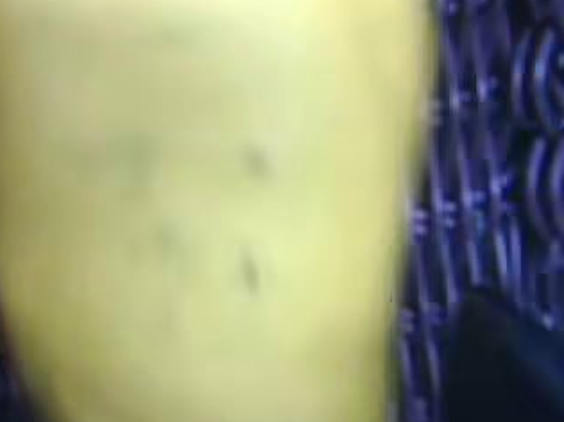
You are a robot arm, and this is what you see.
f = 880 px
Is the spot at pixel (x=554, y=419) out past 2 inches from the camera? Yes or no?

Yes.

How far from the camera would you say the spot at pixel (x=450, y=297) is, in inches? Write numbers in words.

Seven inches.

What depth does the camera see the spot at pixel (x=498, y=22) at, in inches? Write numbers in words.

Seven inches.

